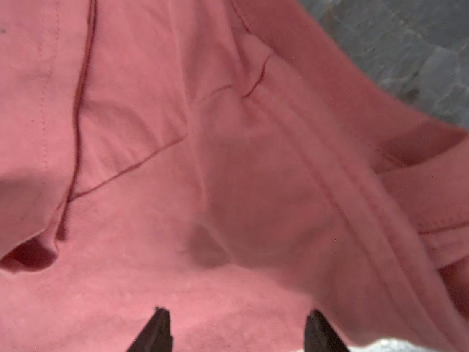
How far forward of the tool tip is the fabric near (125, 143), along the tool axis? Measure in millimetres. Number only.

47

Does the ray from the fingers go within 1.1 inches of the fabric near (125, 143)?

nope

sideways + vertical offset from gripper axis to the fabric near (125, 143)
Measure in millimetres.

45 left, 41 up

